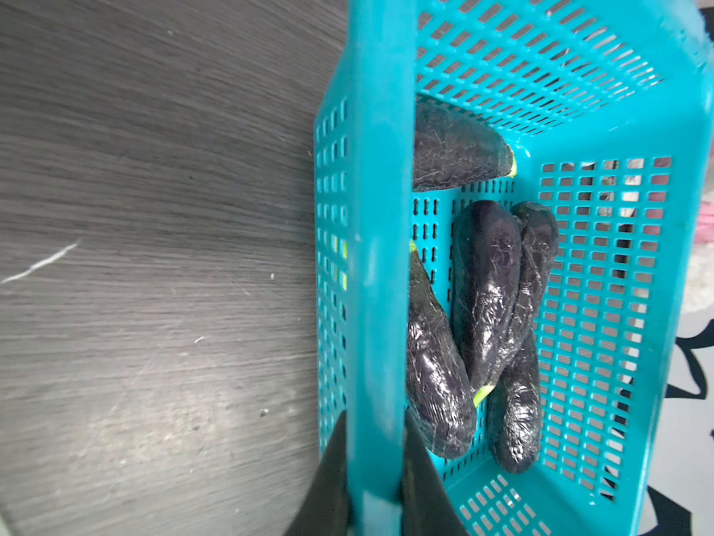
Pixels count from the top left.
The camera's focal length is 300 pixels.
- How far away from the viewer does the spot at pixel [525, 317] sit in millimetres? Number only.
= 192
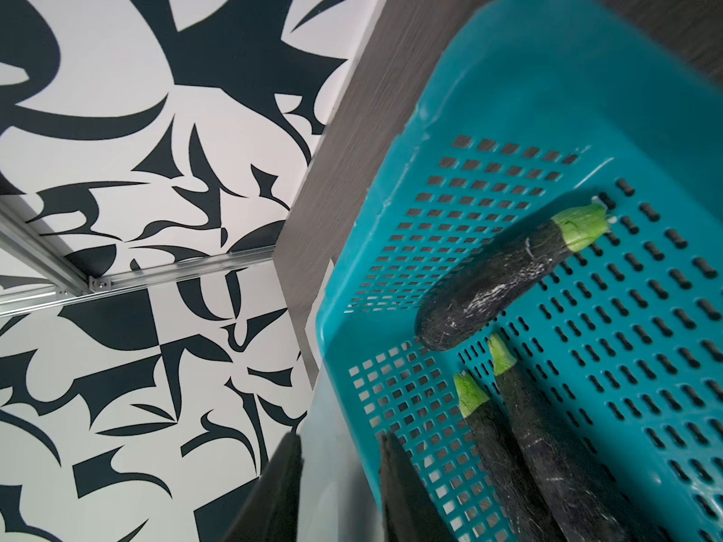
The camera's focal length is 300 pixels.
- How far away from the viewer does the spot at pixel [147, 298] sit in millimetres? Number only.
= 665
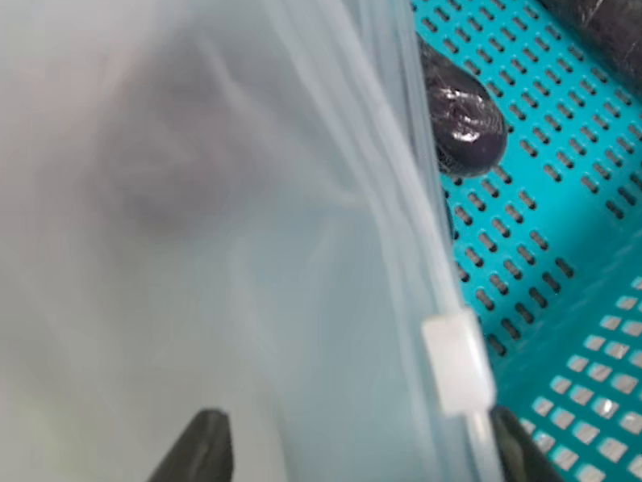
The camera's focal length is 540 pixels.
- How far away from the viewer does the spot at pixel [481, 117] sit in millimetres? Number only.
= 217
